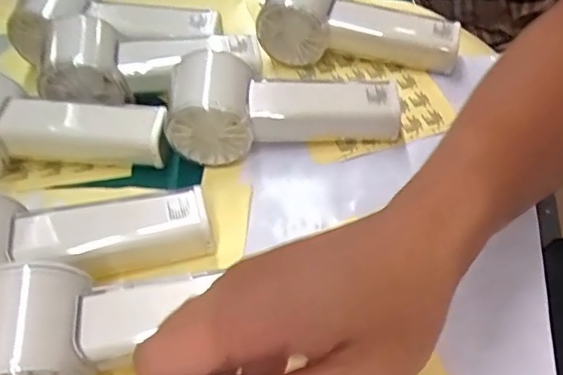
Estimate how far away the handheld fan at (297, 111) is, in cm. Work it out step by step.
Edges: (168, 101), (398, 136)
Actual size ≈ 15.7 cm
Apparent size = √((398 - 168)² + (136 - 101)²) = 233 px
Focal length ≈ 530 px
Depth = focal length × actual size / apparent size = 530 × 15.7 / 233 = 35.7 cm
